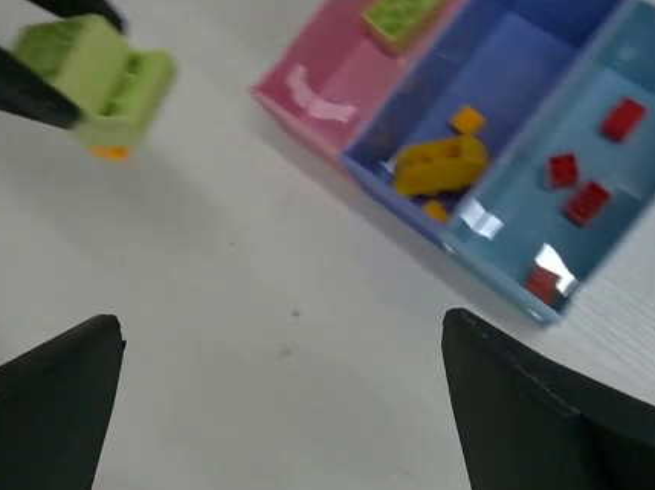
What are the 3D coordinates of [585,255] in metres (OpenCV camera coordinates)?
(0.155, 0.006, 0.369)

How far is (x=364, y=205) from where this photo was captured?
0.414 m

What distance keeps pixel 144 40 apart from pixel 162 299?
216 millimetres

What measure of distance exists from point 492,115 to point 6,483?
370mm

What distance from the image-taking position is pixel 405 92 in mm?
360

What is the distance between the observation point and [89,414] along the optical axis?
0.124 metres

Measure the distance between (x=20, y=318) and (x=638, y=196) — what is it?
1.475ft

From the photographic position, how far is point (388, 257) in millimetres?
403

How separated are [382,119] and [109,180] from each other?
0.767 ft

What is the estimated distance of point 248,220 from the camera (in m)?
0.433

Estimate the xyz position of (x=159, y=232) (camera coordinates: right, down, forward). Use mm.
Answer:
(-127, -9, 450)

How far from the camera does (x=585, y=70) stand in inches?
13.39

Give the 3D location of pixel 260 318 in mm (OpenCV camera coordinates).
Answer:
(-47, 51, 417)

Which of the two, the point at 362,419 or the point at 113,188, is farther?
the point at 113,188

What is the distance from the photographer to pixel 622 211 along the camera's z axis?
1.208 ft

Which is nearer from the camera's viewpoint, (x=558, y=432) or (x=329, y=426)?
(x=558, y=432)

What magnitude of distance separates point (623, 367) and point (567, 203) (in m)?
0.101

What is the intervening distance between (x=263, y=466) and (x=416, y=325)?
137mm

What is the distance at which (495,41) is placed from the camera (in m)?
0.410

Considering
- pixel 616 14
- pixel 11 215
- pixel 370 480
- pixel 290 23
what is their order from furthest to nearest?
pixel 11 215, pixel 290 23, pixel 370 480, pixel 616 14

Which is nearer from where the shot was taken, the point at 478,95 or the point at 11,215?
the point at 478,95

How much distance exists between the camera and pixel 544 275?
363mm

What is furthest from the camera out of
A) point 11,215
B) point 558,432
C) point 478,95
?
point 11,215
